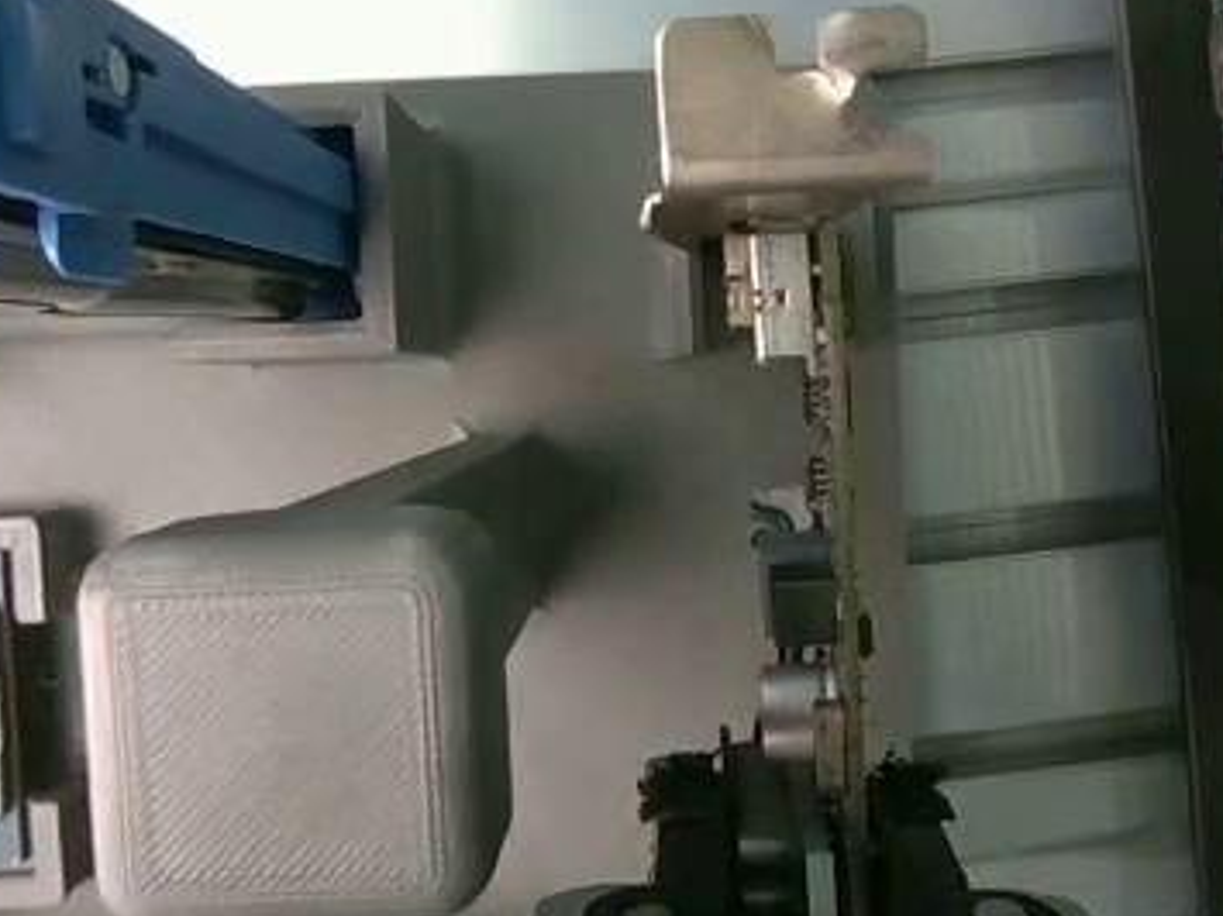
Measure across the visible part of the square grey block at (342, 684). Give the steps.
Real span ≈ 3.0 cm
Endpoints: (83, 702), (505, 673)
Apparent span = √((505 - 83)² + (702 - 673)²) = 423 px
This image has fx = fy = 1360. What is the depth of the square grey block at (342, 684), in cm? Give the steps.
Distance = focal length × real span / apparent span = 1360 × 3.0 / 423 = 9.6 cm
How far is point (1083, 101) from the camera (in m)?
0.238
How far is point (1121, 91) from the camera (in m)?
0.227
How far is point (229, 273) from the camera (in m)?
0.160
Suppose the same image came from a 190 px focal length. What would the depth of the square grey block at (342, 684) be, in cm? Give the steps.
Distance = focal length × real span / apparent span = 190 × 3.0 / 423 = 1.3 cm
